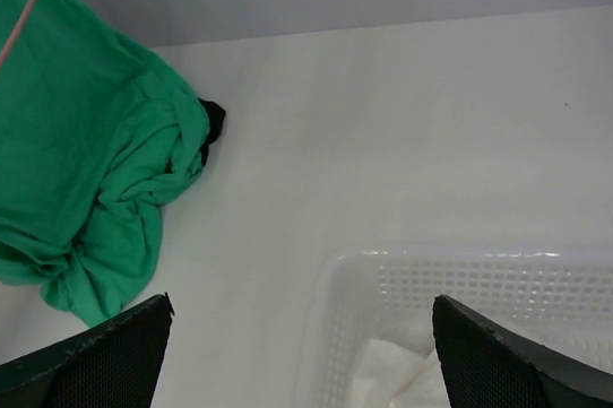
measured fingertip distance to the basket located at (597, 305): 353 millimetres
